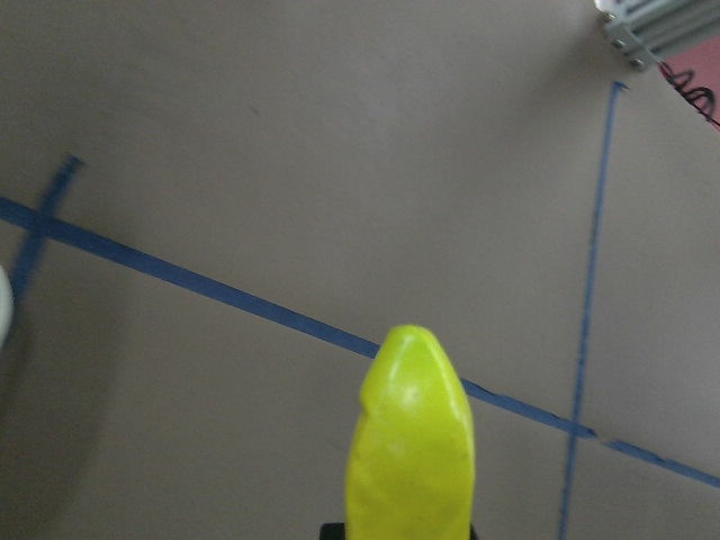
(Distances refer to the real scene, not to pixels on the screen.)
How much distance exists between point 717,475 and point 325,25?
23.90 inches

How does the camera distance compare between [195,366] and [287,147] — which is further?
[287,147]

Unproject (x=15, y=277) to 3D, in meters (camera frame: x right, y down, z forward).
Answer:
(-0.162, 0.002, 0.245)

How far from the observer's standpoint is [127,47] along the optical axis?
28.9cm

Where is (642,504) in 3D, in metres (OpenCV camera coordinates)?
(0.274, 0.225, 0.507)

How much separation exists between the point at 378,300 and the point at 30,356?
0.21m

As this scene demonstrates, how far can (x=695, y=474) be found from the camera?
56.8cm

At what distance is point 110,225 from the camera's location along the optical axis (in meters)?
0.27

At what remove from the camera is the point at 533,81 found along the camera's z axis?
0.50m

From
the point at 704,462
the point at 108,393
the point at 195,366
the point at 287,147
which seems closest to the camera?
the point at 108,393

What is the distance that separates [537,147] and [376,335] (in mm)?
254

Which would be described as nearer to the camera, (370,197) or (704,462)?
(370,197)

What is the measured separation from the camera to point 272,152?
331 mm

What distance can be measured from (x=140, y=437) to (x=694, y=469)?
573 millimetres

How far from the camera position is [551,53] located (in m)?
0.52

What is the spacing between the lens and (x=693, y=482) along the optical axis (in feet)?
1.85

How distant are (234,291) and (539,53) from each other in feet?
1.28

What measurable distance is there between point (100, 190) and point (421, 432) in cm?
22.6

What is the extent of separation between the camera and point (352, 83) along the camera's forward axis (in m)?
0.37

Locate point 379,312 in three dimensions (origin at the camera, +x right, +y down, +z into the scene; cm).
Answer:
(1.3, 2.7, 36.2)

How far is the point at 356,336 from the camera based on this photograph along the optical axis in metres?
0.35

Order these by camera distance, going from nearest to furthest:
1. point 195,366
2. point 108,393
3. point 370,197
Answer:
point 108,393 < point 195,366 < point 370,197

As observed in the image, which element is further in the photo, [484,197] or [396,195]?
[484,197]
